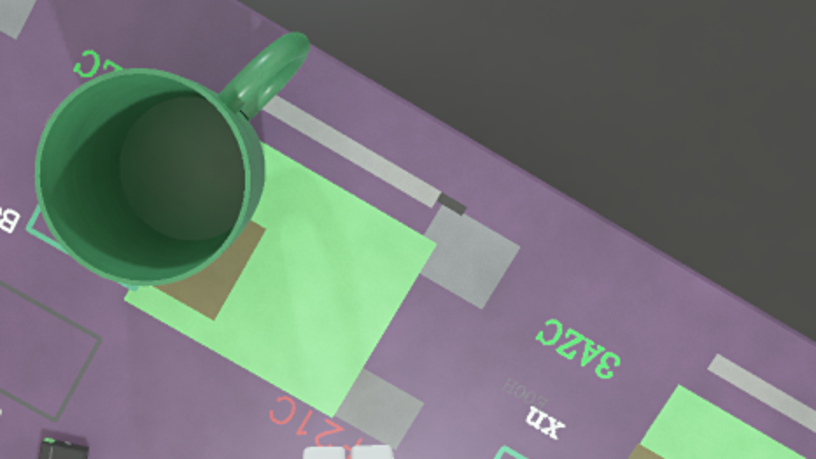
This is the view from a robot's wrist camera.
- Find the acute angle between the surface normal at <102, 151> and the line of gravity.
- 86 deg.
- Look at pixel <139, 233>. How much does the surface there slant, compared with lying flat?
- 86 deg.
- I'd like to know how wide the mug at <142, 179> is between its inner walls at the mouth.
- 76 mm.
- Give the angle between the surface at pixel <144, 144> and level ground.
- 0 deg.
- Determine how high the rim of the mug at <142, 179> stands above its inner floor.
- 99 mm.
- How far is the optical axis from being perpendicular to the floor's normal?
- 83 deg.
